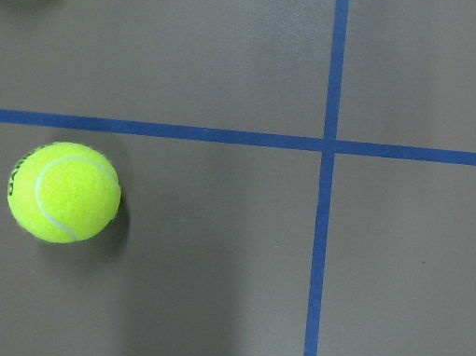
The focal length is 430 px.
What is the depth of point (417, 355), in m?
0.338
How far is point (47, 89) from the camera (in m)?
0.330
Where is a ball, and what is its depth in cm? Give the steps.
Pixel: (63, 185)
Edge pixels: (64, 142), (64, 242)
Span in the image = 242 − 142 = 100 px
Actual span ≈ 6.7 cm
Depth = focal length × actual span / span in the image = 430 × 6.7 / 100 = 28.8 cm
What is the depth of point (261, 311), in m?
0.335
